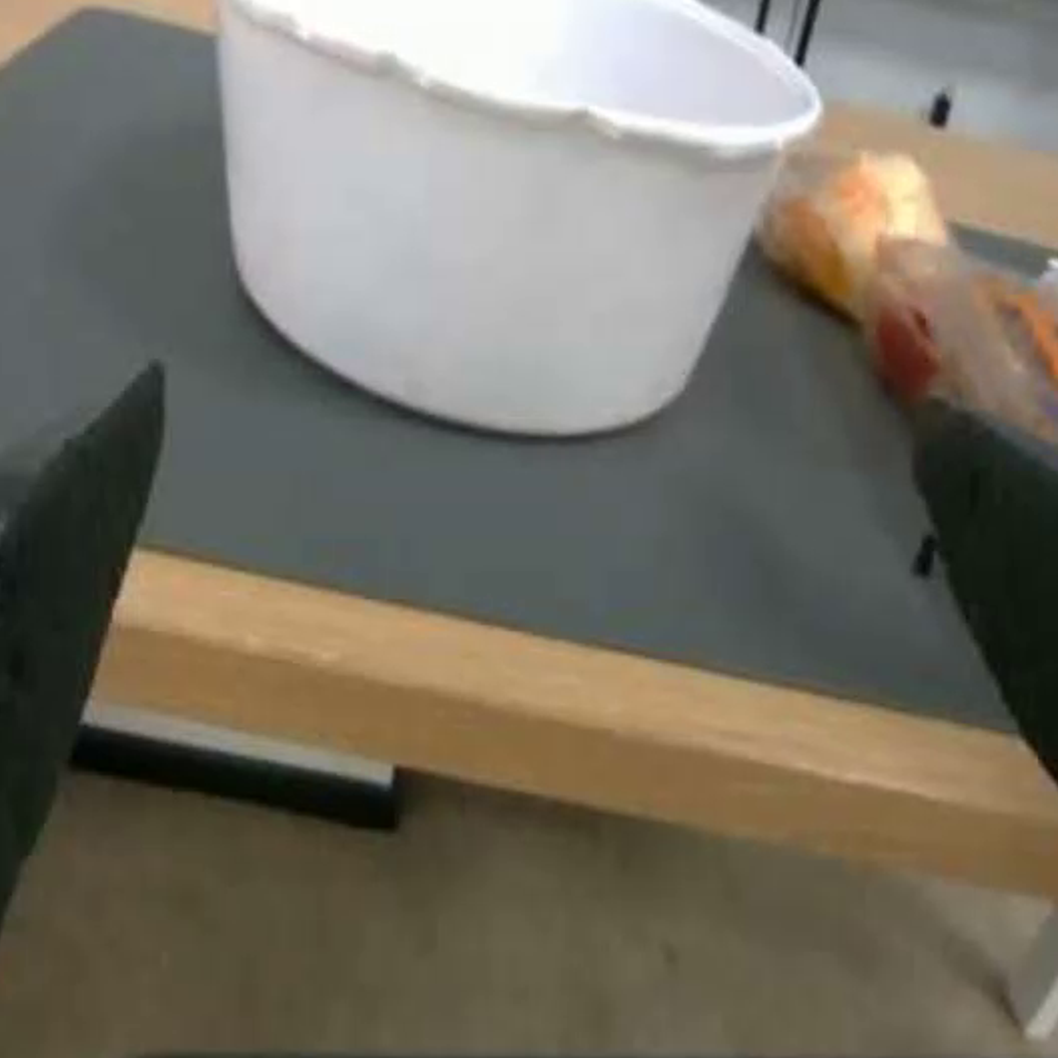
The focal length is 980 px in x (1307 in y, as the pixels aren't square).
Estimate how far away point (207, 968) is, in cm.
108.6
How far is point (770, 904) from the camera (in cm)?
128.3
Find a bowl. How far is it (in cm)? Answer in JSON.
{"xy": [501, 183], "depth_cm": 29.0}
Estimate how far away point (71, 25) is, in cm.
56.1
